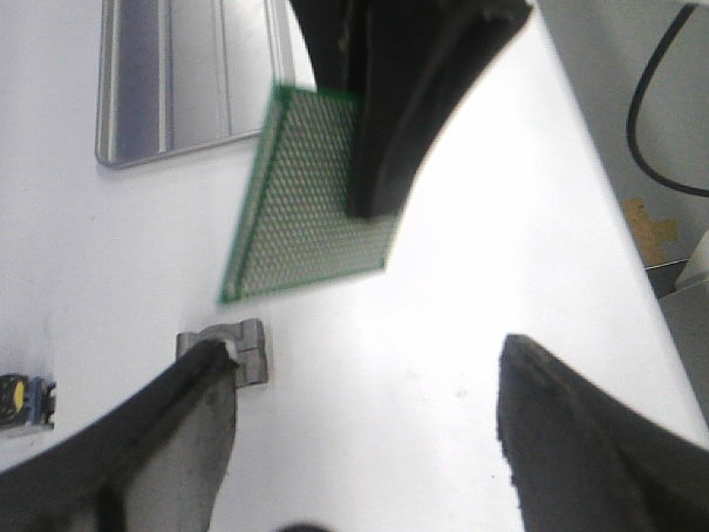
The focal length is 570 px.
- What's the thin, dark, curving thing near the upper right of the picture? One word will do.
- Cable
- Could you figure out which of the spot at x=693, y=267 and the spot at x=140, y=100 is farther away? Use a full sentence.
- Checking the spot at x=693, y=267 against the spot at x=140, y=100, the farther from the camera turns out to be the spot at x=693, y=267.
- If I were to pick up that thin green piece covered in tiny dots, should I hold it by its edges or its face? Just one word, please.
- Edges
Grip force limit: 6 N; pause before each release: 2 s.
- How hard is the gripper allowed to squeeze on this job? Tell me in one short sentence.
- The grip force limit is 6 N.
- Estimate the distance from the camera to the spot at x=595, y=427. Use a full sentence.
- The distance from the camera to the spot at x=595, y=427 comes out to 8.2cm.
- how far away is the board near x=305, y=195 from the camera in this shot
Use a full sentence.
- The image puts the board near x=305, y=195 at a depth of 14.5cm.
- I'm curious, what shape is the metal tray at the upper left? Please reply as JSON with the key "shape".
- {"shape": "rectangular"}
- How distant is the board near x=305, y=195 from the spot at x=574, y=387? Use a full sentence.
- The distance separating the spot at x=574, y=387 and the board near x=305, y=195 is roughly 7.9cm.
